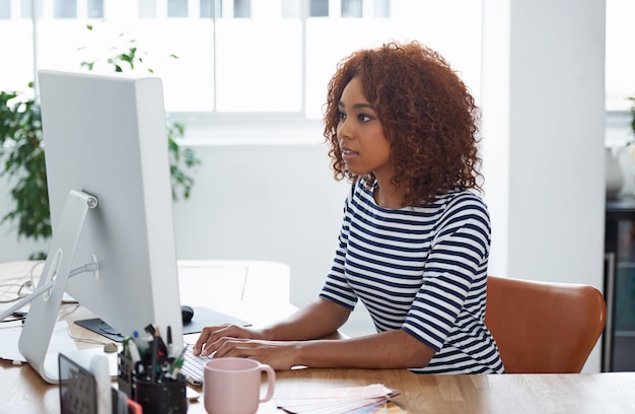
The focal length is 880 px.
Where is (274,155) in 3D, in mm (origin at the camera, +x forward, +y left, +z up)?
(4156, 203, 242)

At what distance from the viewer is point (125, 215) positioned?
4.06 feet

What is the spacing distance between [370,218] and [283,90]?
8.58 ft

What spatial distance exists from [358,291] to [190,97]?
2.68 metres

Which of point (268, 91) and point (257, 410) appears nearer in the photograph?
point (257, 410)

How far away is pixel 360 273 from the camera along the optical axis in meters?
1.76

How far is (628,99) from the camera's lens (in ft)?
13.3

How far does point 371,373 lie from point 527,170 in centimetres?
211

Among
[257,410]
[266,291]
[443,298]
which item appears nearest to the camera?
[257,410]

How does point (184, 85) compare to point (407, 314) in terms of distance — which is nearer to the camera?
point (407, 314)

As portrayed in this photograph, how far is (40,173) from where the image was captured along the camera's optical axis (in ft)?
12.6

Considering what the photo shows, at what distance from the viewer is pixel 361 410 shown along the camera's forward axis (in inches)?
50.5

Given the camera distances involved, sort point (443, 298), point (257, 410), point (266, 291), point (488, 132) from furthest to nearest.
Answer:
point (488, 132), point (266, 291), point (443, 298), point (257, 410)

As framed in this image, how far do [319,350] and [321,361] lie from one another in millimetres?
19

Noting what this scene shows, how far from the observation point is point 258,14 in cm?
425

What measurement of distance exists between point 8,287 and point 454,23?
2711 mm

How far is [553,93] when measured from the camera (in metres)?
3.37

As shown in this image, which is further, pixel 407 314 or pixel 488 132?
pixel 488 132

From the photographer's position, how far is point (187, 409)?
1146 mm

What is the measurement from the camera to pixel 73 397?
3.60 feet

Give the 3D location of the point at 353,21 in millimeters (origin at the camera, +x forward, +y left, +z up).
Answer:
(4281, -175, 900)

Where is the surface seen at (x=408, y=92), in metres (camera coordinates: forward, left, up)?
(1.70, -0.17, 0.22)

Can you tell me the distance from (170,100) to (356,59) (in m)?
2.63
